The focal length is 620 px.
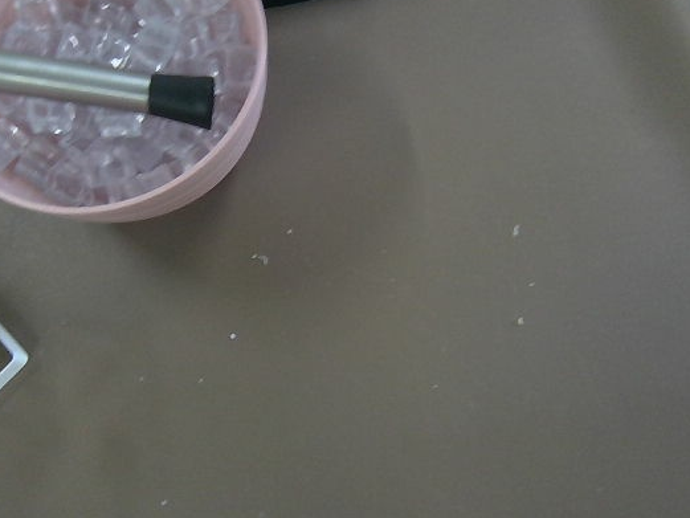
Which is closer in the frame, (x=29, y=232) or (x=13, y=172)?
(x=13, y=172)

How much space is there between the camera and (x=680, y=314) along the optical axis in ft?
1.24

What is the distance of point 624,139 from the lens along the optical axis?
0.41 meters

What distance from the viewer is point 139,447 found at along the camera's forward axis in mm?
376

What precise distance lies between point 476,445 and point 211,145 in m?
0.24

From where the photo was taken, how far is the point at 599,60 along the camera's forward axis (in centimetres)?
42.8

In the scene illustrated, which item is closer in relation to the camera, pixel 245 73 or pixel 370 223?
pixel 245 73

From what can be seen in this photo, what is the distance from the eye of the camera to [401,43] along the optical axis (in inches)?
17.37

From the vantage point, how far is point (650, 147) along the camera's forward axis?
0.41 meters

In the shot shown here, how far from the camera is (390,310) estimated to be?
1.280ft

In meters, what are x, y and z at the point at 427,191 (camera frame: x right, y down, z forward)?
(0.054, -0.045, 0.410)

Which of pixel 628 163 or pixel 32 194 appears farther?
pixel 628 163

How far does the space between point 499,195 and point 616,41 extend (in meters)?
0.14

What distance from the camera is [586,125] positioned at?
1.365 feet

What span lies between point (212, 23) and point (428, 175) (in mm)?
168

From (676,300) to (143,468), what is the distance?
341mm

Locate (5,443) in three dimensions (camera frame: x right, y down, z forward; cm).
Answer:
(-21.5, 11.7, 38.1)

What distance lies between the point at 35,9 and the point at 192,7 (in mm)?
100

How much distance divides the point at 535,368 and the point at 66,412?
294 mm

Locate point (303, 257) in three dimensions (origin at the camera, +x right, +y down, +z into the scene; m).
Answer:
(-0.027, -0.001, 0.403)

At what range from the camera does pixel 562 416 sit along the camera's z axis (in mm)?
367
